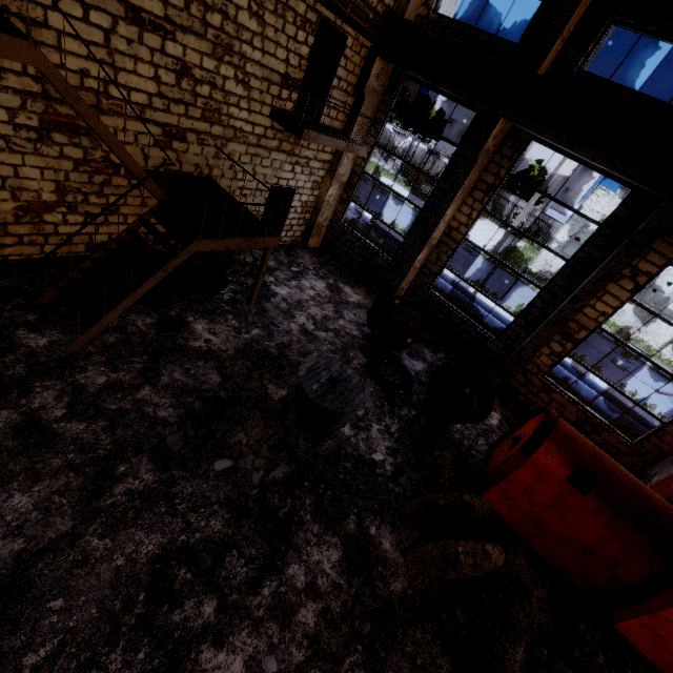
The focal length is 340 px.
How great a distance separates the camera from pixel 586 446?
22.2ft

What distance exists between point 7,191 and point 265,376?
6075mm

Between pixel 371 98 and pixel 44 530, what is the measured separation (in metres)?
13.0

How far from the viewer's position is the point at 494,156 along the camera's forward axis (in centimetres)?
962

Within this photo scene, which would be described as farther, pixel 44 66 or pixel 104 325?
pixel 104 325

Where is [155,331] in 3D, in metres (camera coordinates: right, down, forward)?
(-3.94, -0.10, 7.30)

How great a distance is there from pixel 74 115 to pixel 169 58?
7.22 ft

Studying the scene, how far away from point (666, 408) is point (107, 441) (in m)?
25.2

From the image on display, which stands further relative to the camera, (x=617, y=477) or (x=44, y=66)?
(x=617, y=477)

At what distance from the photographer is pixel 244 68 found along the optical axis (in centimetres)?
797

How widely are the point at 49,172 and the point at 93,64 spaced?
2195 millimetres

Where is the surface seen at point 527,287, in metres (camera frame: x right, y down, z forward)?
(14.74, -3.78, 25.98)

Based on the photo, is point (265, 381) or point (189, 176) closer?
point (265, 381)

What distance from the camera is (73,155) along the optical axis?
6770 millimetres

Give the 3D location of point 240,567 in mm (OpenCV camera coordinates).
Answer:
(-1355, 3250, 4738)

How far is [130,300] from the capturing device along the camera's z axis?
6.36 m

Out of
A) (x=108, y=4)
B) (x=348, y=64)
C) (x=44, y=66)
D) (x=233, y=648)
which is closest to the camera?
(x=233, y=648)

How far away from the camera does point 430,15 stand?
9.73m

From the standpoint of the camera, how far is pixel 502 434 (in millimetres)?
9664

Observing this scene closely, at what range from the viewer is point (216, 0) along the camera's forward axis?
6754mm

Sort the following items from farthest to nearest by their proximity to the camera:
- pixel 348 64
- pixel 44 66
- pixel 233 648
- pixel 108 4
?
pixel 348 64 > pixel 108 4 > pixel 44 66 > pixel 233 648

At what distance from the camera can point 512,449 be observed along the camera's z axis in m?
7.44

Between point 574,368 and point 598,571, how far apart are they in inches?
359
